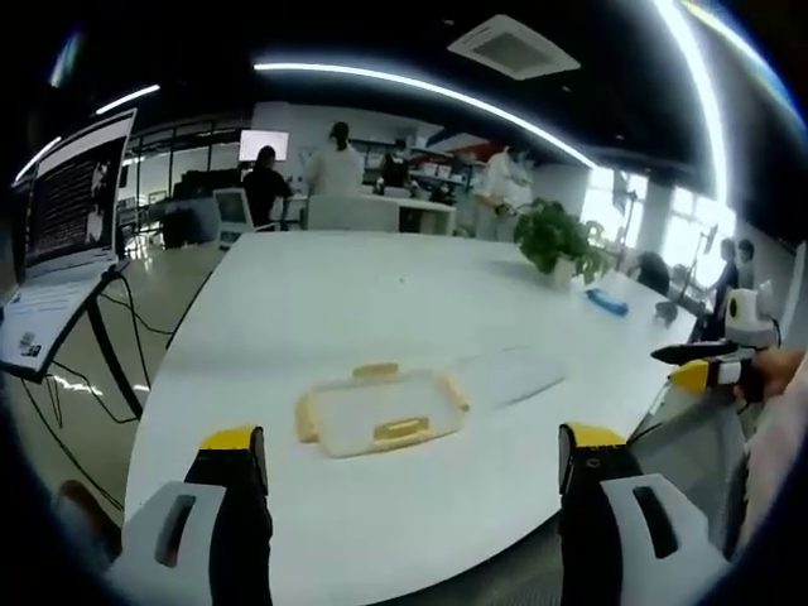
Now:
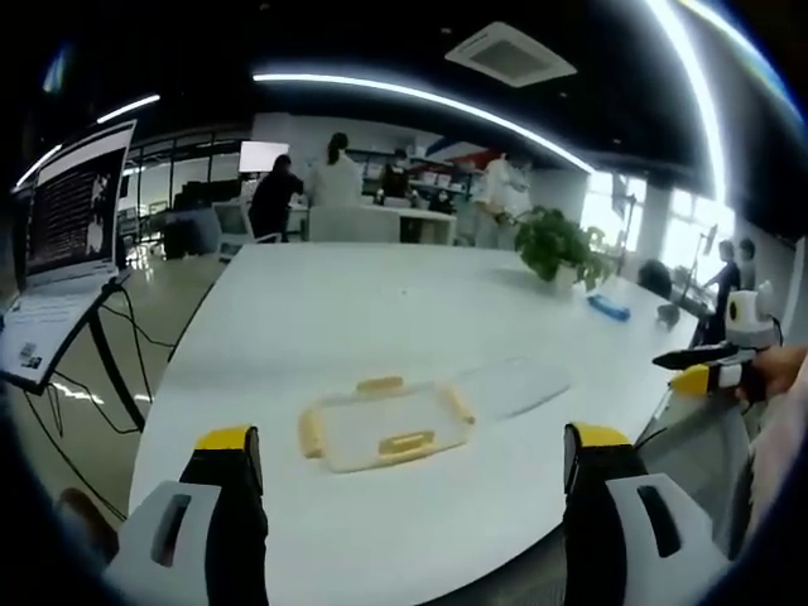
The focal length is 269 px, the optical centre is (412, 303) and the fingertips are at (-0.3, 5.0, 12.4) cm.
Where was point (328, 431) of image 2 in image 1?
[324, 416]
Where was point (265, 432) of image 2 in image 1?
[265, 423]
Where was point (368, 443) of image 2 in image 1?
[363, 429]
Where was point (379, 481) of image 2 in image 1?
[375, 467]
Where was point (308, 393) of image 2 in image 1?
[305, 380]
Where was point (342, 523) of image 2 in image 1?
[338, 508]
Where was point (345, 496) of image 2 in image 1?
[341, 482]
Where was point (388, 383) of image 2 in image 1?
[384, 369]
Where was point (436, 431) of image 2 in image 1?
[430, 417]
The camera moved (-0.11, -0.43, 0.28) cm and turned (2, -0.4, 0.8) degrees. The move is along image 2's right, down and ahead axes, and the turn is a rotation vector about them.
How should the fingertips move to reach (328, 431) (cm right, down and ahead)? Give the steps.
Match in image 1: (324, 416)
Lens distortion: too large to triangulate
Estimated depth ≈ 26.9 cm
Right of the camera ≈ -9.4 cm
Down from the camera ≈ 14.4 cm
From the fingertips = (right, down, depth) - fingertips = (-9.4, 14.4, 26.9) - (-0.3, 5.0, 12.4) = (-9.1, 9.4, 14.5) cm
Is that point where the fingertips would close? no
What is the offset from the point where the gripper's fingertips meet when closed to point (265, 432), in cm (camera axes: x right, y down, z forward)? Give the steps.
Match in image 1: (265, 423)
Lens distortion: too large to triangulate
Estimated depth ≈ 24.5 cm
Right of the camera ≈ -16.6 cm
Down from the camera ≈ 14.5 cm
From the fingertips = (right, down, depth) - fingertips = (-16.6, 14.5, 24.5) - (-0.3, 5.0, 12.4) = (-16.3, 9.5, 12.1) cm
Is that point where the fingertips would close? no
